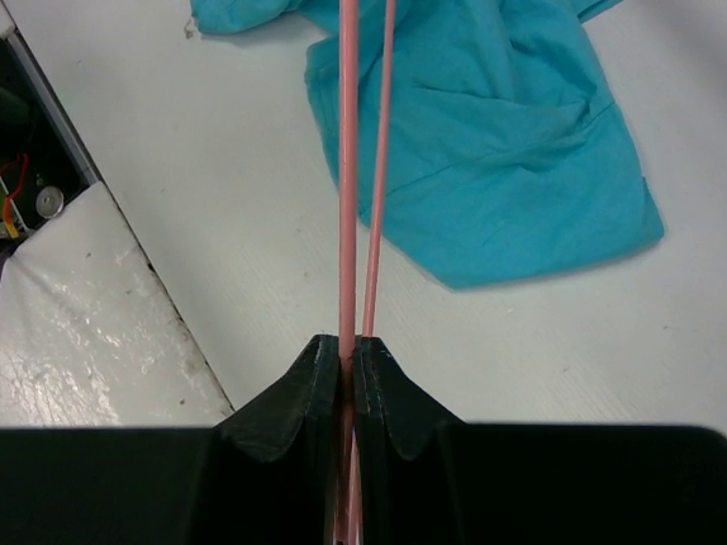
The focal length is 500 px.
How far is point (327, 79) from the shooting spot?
39.6 centimetres

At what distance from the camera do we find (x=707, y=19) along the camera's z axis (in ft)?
1.151

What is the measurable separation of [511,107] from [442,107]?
4.9 cm

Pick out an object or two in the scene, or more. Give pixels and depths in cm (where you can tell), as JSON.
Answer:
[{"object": "bare table", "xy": [200, 203], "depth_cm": 41.4}, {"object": "t-shirt", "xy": [503, 127], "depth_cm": 35.3}, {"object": "hanger", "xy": [348, 165]}]

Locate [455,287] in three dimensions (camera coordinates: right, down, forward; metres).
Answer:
(0.066, 0.010, 0.360)

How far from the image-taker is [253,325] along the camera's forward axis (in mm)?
390

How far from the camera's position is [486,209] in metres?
0.359

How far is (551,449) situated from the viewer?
33 mm

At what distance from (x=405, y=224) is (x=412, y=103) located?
92 mm

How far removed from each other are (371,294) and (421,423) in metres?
0.291

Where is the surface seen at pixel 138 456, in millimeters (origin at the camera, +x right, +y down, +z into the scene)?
(-15, 12, 32)

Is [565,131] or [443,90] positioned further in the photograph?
[443,90]

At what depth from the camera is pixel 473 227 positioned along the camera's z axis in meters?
0.361

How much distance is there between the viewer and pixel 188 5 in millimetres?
444

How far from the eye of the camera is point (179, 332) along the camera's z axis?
403 mm

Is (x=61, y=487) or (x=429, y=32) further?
(x=429, y=32)

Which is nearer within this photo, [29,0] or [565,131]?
[565,131]

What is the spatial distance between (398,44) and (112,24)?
28.1 cm
